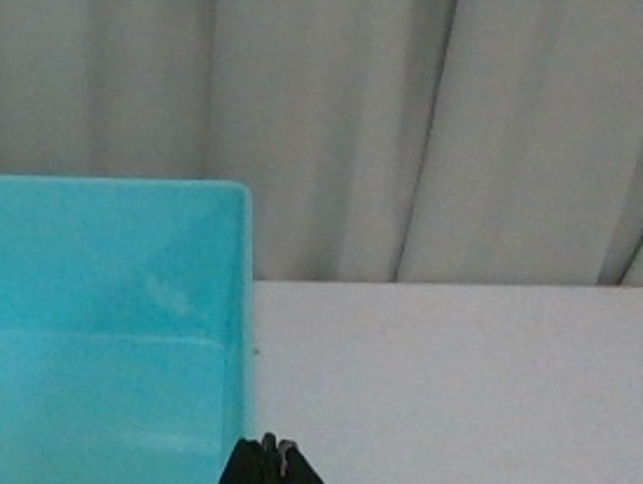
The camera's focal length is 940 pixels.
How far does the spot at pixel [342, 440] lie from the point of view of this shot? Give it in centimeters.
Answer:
Approximately 48.8 cm.
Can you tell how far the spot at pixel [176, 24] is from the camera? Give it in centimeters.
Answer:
Somewhere near 51.1 cm.
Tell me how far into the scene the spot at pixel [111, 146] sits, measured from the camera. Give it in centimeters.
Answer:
The spot at pixel [111, 146] sits about 54.5 cm away.
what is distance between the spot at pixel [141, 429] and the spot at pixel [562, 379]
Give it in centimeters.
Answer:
roughly 24.1 cm
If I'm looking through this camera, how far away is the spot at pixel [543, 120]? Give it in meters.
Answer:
The camera is 0.557 m from the spot at pixel [543, 120].
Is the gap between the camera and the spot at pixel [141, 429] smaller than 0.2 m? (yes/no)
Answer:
No.
